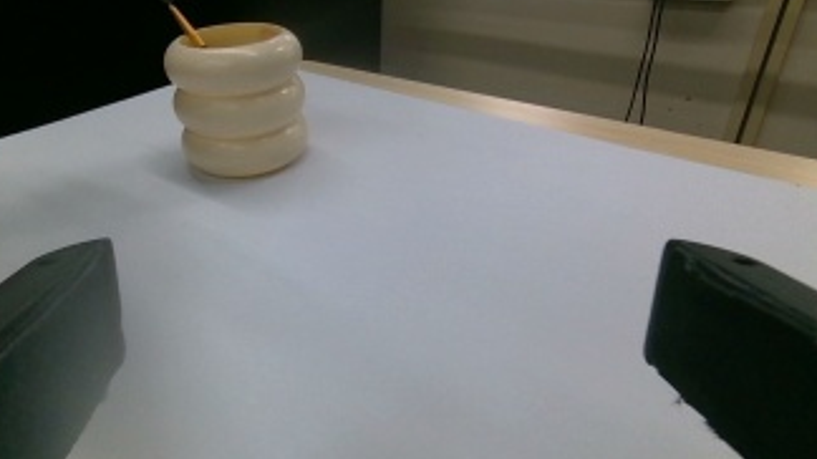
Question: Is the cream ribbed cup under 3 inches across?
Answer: nope

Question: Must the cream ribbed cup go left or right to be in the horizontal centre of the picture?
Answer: right

